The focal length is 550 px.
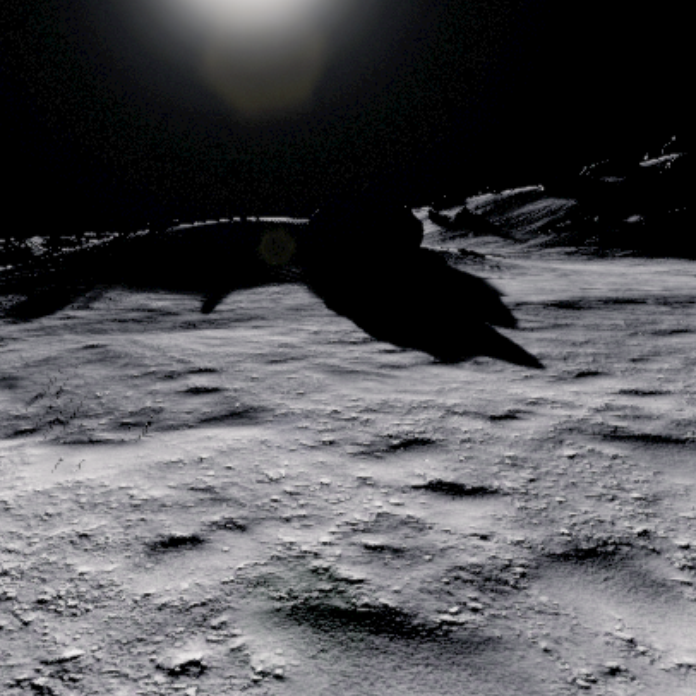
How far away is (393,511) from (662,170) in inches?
3134

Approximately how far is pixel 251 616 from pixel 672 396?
6461 mm

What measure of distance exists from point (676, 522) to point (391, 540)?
2.15m

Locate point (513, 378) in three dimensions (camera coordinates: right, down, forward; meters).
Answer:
(2.41, 0.44, 8.61)

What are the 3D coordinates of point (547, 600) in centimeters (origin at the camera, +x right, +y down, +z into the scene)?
(112, 145, 338)

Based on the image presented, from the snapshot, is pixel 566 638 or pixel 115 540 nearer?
pixel 566 638

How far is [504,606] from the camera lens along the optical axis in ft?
10.8

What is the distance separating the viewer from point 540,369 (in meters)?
9.08

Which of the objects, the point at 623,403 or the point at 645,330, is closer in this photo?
the point at 623,403

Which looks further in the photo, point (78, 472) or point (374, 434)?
point (374, 434)

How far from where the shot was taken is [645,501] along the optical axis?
15.4ft

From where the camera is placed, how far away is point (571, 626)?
3182 millimetres

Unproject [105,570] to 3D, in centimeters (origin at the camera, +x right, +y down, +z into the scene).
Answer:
(-152, 138, 329)

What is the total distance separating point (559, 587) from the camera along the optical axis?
3520mm

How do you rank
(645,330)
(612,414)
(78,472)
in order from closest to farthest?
(78,472) → (612,414) → (645,330)

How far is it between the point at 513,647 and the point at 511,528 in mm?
1267

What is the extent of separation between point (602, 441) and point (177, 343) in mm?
7778

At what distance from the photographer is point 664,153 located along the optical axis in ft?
256

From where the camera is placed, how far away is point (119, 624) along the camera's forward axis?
2.84 meters

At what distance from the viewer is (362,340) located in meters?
11.5

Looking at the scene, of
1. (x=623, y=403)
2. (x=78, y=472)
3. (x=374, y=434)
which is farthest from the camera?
(x=623, y=403)

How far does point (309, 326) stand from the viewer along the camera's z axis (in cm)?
1317

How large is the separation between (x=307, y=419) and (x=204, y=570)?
3.17m
